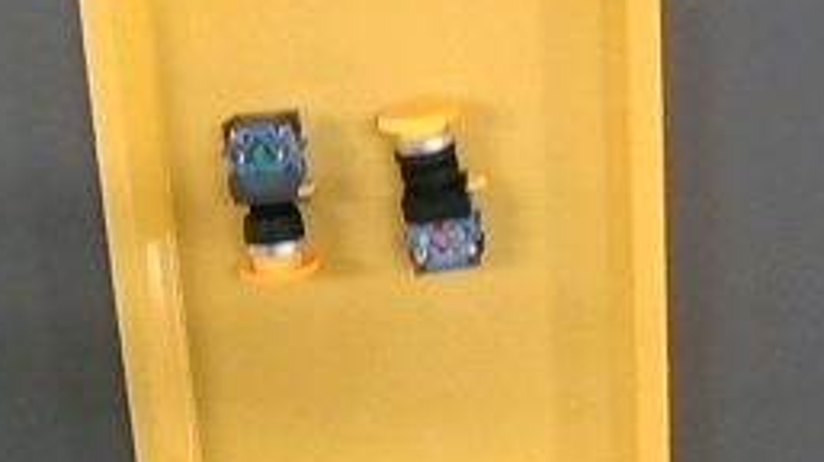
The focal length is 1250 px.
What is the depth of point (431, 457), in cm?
64.4
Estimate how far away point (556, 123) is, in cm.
60.0
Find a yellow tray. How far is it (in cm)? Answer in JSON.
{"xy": [351, 418], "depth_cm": 64.4}
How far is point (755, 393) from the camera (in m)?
0.622
